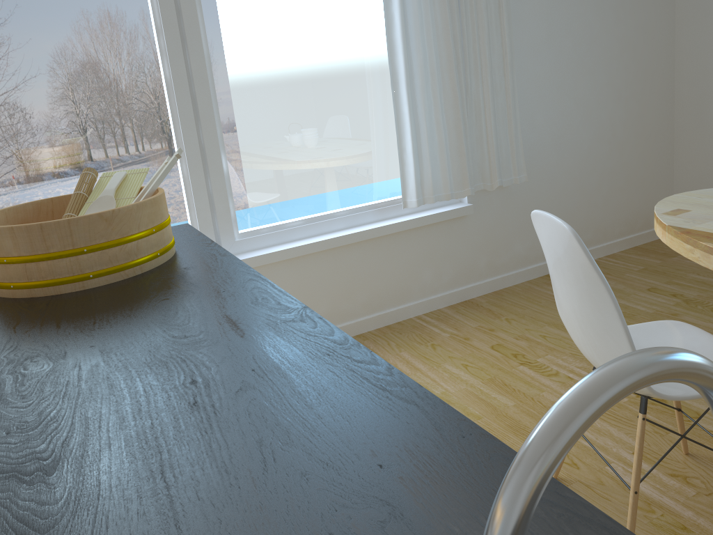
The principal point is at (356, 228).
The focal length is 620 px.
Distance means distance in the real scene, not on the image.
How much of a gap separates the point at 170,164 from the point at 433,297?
2168 millimetres

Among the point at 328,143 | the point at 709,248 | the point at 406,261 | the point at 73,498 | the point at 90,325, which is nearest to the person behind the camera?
the point at 73,498

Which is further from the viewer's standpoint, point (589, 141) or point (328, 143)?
point (589, 141)

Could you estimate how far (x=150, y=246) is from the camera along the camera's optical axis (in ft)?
4.07

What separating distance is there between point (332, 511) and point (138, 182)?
1131 mm

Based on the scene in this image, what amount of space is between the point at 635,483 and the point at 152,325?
126cm

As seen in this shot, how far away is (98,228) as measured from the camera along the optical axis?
45.3 inches

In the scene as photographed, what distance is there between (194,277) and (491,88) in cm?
242

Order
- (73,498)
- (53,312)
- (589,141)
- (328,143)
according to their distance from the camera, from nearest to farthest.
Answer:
(73,498), (53,312), (328,143), (589,141)

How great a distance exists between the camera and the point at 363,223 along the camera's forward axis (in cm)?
315

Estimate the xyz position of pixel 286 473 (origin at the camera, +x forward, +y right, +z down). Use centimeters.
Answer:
(54, -6, 21)

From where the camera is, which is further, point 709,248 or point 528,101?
point 528,101

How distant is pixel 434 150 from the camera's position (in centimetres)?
308

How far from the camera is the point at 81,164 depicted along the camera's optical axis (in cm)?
254

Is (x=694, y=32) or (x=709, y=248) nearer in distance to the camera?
(x=709, y=248)

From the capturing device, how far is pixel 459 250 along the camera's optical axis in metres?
3.39

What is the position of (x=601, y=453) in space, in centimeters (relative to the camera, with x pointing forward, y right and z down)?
(201, 80, 74)

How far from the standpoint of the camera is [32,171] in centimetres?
246

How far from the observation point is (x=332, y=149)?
9.98ft

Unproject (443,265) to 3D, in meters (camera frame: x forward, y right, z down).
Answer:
(3.36, 0.48, 0.20)

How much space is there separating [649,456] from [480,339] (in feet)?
3.46

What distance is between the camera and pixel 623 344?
4.62 ft

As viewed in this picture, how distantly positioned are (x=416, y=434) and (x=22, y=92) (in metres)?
2.39
